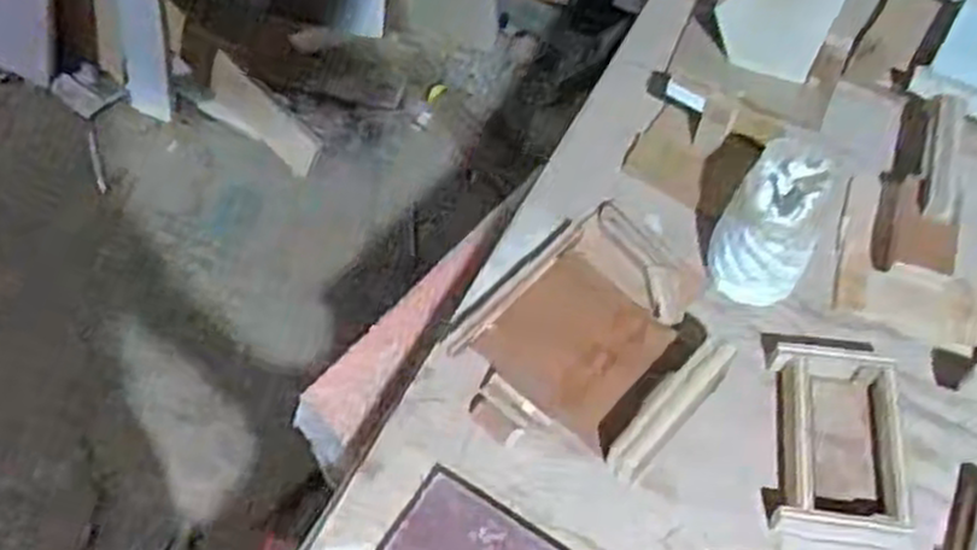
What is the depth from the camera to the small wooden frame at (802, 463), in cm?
57.0
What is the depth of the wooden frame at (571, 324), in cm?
59.4
